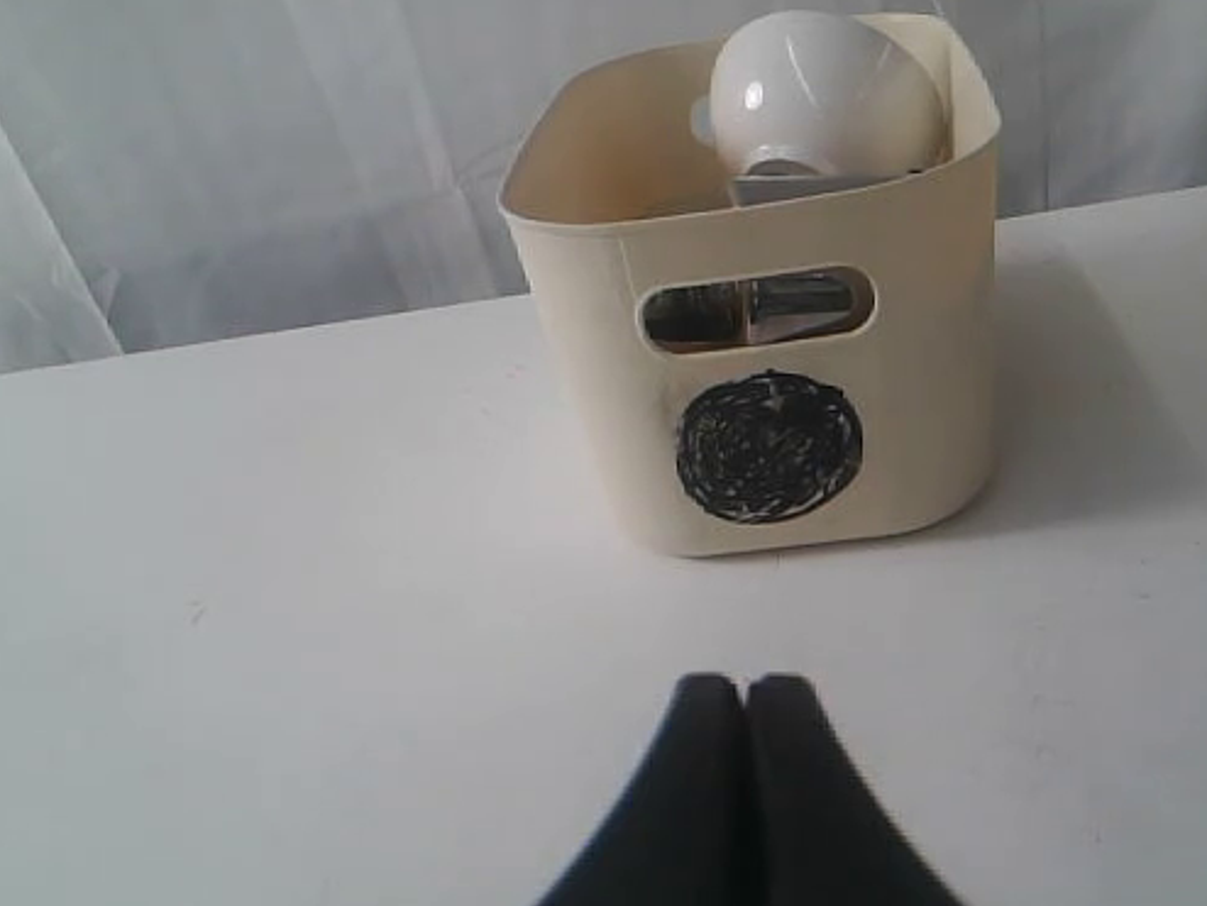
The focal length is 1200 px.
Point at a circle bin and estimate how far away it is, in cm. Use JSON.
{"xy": [853, 433], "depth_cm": 42.1}
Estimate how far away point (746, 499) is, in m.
0.439
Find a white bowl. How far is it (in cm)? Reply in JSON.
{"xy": [814, 94], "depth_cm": 50.9}
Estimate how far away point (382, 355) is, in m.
0.695
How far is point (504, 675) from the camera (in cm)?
42.3
